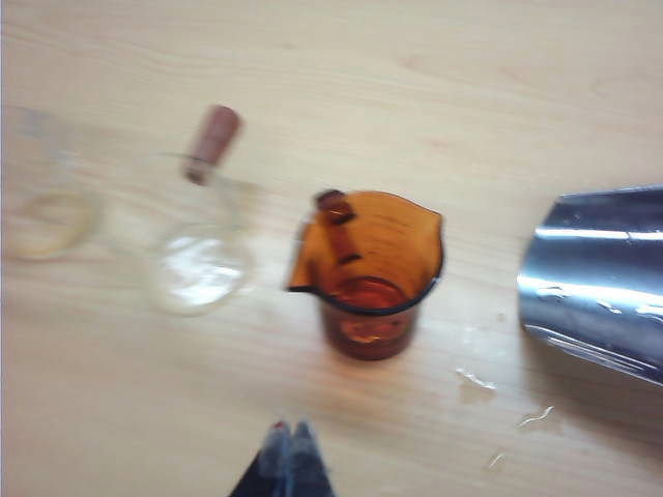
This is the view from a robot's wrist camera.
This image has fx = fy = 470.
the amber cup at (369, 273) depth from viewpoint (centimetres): 24.5
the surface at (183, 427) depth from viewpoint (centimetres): 21.2
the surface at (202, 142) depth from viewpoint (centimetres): 24.4
